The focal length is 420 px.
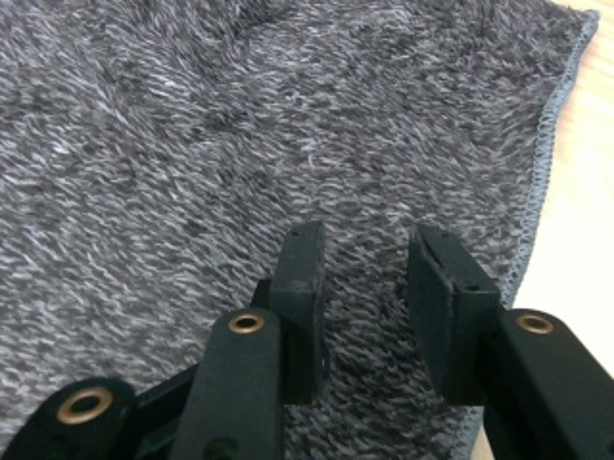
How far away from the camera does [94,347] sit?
9.0 cm

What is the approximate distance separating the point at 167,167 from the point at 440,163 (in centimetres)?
7.0

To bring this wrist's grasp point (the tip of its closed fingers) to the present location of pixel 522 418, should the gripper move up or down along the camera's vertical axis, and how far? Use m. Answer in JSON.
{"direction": "down", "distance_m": 0.020}

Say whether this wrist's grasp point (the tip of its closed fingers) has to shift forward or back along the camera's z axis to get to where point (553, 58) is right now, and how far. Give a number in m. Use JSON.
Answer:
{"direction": "forward", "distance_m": 0.029}

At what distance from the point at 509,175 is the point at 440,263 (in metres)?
0.044

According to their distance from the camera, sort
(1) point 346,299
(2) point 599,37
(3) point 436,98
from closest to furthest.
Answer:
(1) point 346,299
(3) point 436,98
(2) point 599,37

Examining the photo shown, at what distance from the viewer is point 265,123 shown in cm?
11.8

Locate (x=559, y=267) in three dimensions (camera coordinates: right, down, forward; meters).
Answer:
(0.073, 0.011, 0.116)

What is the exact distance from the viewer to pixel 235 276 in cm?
9.4

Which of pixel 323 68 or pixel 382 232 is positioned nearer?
pixel 382 232

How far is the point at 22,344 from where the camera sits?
91 millimetres

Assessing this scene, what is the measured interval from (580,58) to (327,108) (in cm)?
9.8

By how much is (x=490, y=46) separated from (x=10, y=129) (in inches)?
5.91

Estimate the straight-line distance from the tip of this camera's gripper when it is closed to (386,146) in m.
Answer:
0.030

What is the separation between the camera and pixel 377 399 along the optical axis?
8.4 centimetres

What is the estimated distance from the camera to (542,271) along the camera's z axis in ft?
0.367

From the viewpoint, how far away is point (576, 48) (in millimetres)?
144

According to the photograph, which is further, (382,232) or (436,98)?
(436,98)

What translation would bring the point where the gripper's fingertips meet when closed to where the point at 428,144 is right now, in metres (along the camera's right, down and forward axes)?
(0.018, -0.030, 0.001)

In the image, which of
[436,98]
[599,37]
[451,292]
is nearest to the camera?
[451,292]

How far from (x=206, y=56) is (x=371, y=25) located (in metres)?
0.059

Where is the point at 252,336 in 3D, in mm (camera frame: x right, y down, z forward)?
(-8, 17, 66)

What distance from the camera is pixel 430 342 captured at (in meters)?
0.078

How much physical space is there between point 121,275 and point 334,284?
48 mm

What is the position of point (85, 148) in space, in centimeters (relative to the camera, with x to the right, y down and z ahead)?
(-5.8, -2.1, 11.2)

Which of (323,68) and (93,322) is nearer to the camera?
(93,322)

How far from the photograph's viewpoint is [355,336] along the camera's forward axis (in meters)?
0.089
